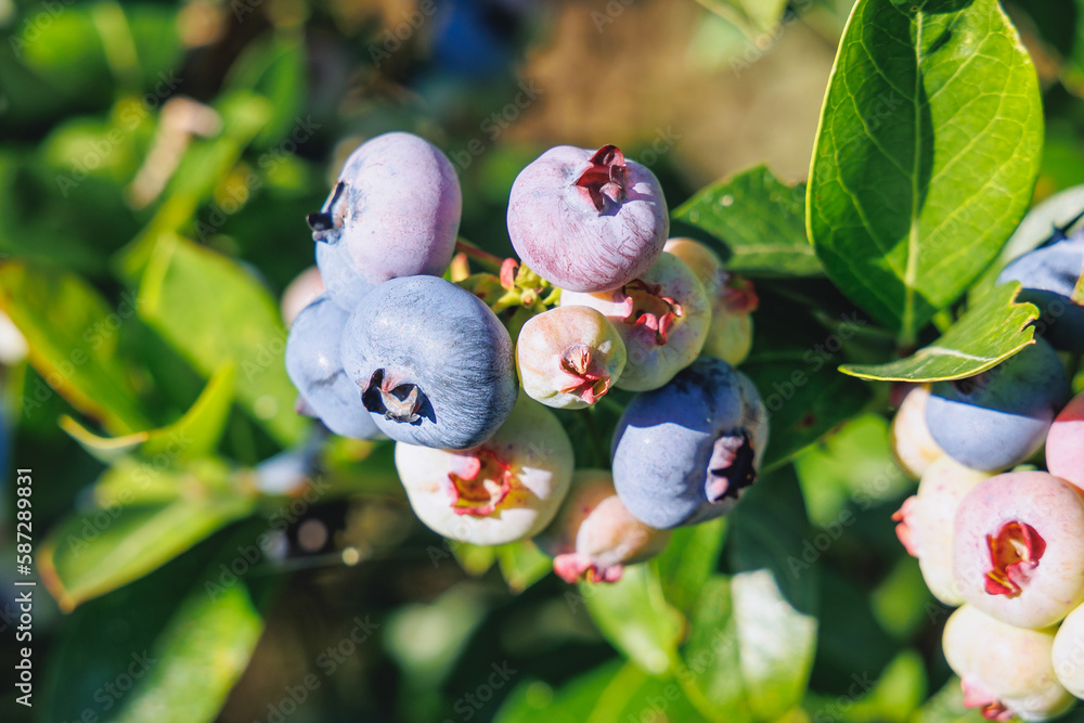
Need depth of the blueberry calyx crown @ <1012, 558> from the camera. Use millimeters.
The blueberry calyx crown @ <1012, 558> sits about 97 mm away.
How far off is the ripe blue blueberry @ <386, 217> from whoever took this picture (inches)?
Maybe 3.7 in.
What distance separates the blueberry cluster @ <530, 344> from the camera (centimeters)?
Looks like 9.0 cm.
